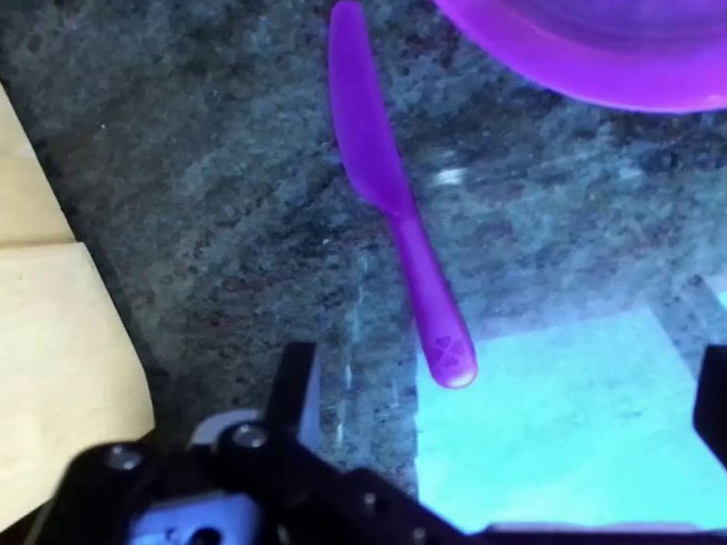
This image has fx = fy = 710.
the purple utensil at [405, 207] z-depth (metres) = 0.287
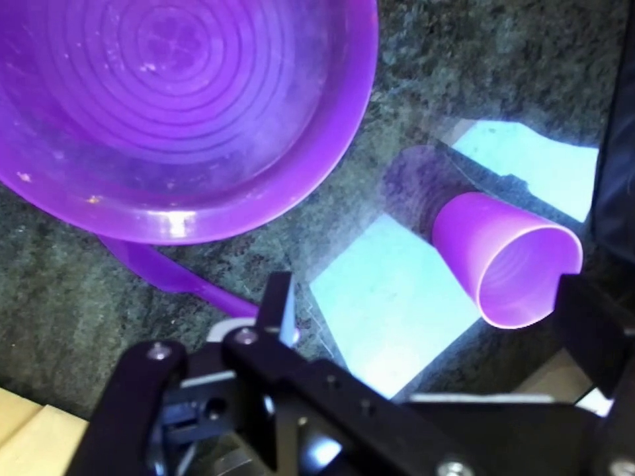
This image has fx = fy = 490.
the purple cup at [466, 232] z-depth (metres) = 0.319
